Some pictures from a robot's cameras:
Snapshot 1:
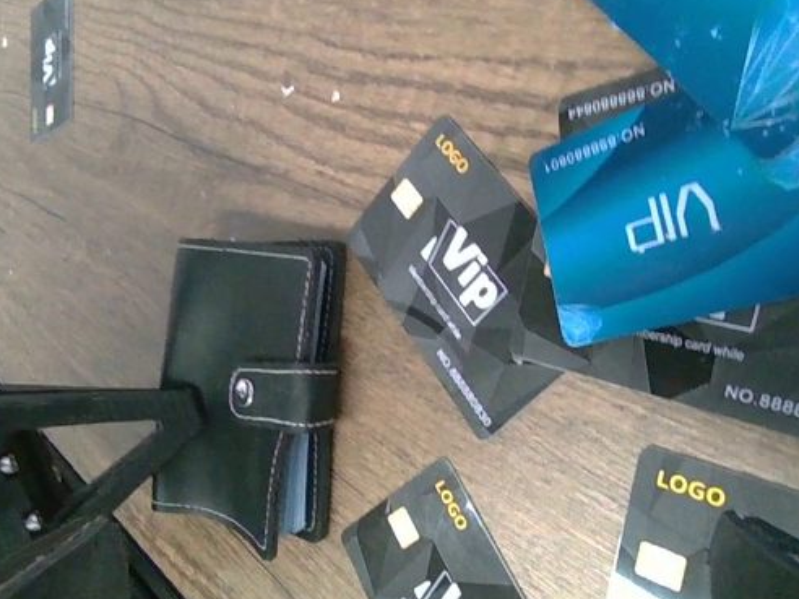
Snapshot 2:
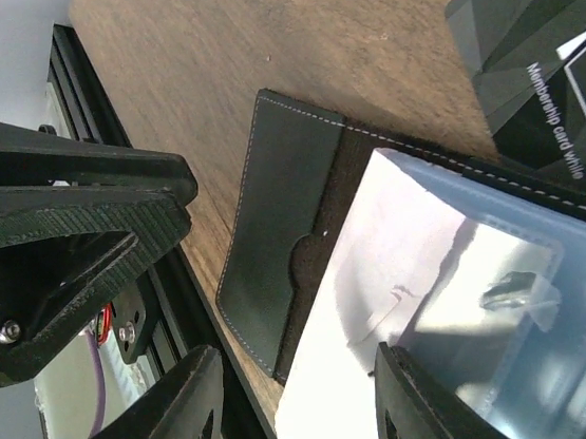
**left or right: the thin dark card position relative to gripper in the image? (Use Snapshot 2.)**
right

